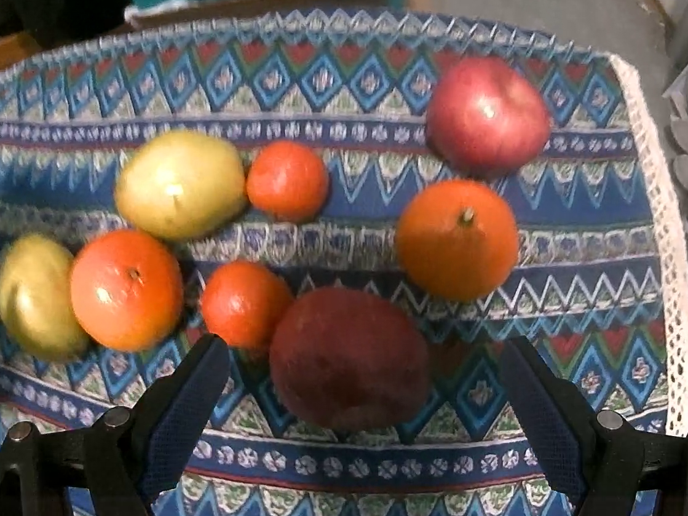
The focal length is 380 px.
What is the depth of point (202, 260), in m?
0.221
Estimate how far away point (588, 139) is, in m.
0.238
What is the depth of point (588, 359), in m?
0.192
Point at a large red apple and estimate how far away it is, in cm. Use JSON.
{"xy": [487, 115], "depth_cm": 18.5}
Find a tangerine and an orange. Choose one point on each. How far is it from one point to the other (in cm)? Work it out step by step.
Tangerine: at (289, 176), depth ≈ 19.6 cm
Orange: at (125, 284), depth ≈ 16.0 cm
Difference across the image ≈ 9.5 cm
Depth difference = 19.6 - 16.0 = 3.6 cm
Distance = sqrt(difference across the image^2 + depth difference^2) = sqrt(9.5^2 + 3.6^2) = 10.2 cm
